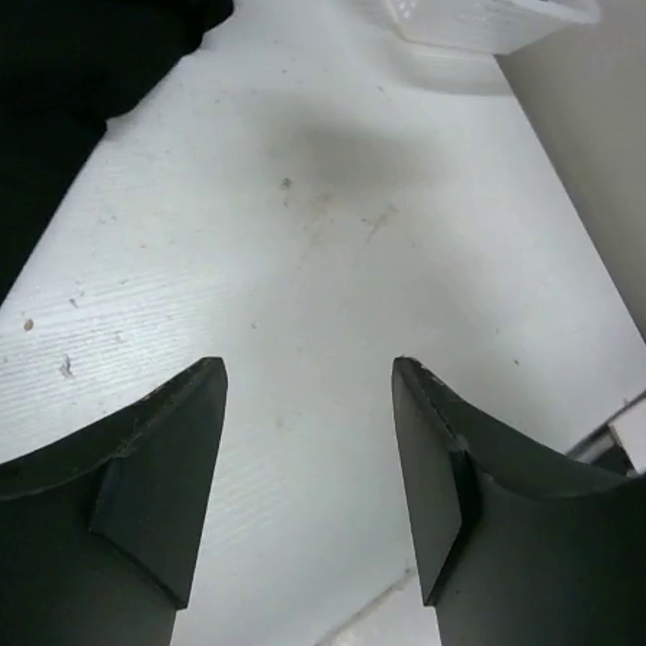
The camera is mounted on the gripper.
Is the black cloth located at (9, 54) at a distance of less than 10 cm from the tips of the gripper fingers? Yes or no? no
